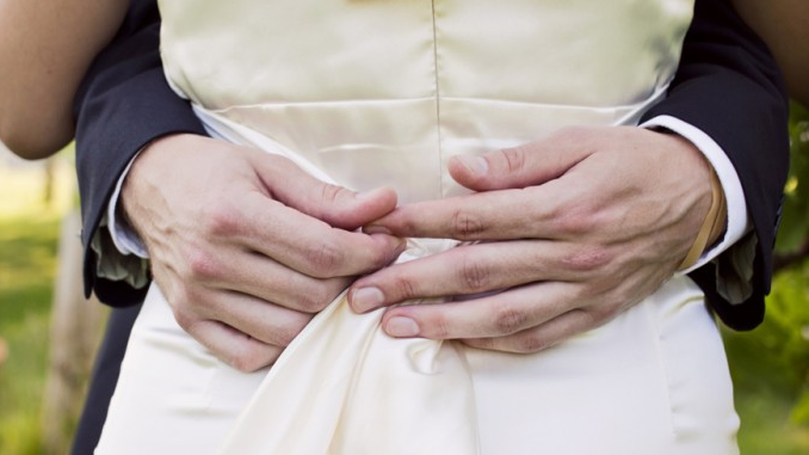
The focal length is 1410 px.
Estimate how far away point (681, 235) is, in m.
0.678
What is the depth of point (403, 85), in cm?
65.2
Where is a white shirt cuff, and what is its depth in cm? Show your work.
Position in the image: (724, 178)
Opposite edges: (678, 118), (738, 241)
Size in pixels = √((738 - 678)² + (241 - 118)²) = 137 px
Physical size ≈ 6.6 cm
Distance = focal length · physical size / size in pixels = 1410 · 6.6 / 137 = 67.9 cm
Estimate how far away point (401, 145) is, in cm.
66.4
